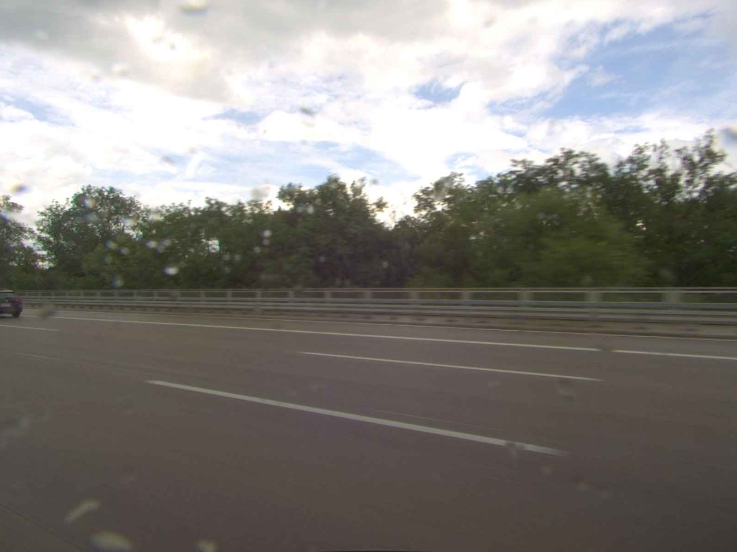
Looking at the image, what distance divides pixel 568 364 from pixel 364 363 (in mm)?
3983

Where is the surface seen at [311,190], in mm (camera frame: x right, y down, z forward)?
(-5104, -7327, 40478)

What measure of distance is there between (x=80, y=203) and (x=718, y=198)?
86.9 m

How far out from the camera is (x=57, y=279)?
4815 cm

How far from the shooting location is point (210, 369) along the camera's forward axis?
849cm

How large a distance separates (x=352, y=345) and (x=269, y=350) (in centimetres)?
223

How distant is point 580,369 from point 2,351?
1294cm

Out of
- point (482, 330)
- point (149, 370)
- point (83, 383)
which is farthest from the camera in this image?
point (482, 330)

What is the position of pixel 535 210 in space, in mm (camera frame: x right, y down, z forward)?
(9330, -3518, 25274)

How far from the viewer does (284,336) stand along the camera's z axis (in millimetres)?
14134

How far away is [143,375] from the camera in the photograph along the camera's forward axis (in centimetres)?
797

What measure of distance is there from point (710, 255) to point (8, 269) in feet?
278

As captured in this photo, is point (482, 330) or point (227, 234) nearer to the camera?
point (482, 330)

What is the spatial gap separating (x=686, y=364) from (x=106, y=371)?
1107 cm

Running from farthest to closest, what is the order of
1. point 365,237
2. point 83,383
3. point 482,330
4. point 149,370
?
point 365,237
point 482,330
point 149,370
point 83,383

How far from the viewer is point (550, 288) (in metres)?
21.3

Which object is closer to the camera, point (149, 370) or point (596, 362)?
point (149, 370)

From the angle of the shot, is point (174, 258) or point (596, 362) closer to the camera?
point (596, 362)

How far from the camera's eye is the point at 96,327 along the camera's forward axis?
58.2 ft

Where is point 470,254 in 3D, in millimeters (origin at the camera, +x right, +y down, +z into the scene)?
(7727, -1583, 34431)

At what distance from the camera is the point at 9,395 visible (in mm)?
6404

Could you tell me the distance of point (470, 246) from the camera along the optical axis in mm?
33481

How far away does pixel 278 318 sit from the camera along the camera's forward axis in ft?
72.7
